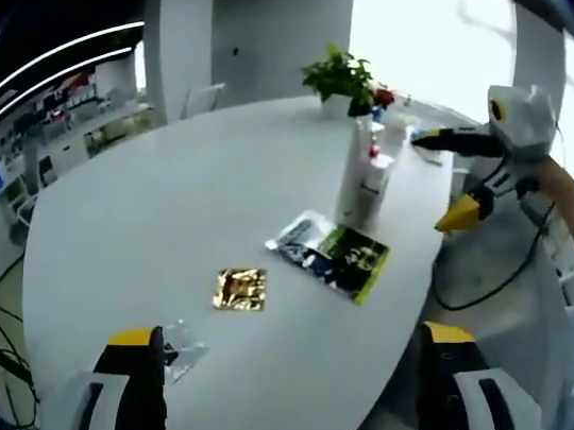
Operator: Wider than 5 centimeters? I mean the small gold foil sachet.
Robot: Yep
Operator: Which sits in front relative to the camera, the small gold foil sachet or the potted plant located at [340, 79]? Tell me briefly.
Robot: Looks like the small gold foil sachet.
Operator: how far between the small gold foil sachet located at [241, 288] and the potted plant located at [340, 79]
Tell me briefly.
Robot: roughly 96.8 centimeters
